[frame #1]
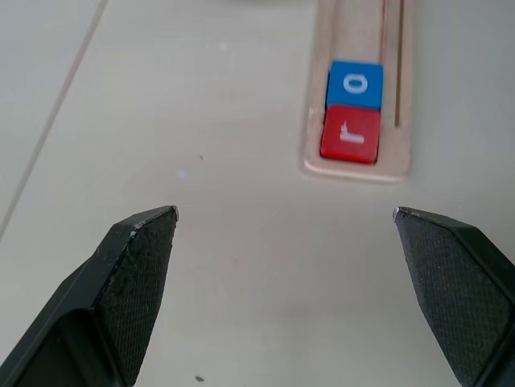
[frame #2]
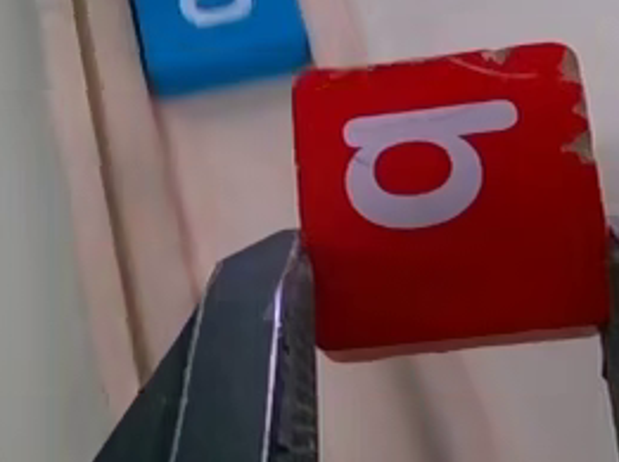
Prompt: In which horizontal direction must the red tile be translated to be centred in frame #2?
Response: left

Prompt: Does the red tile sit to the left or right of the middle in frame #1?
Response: right

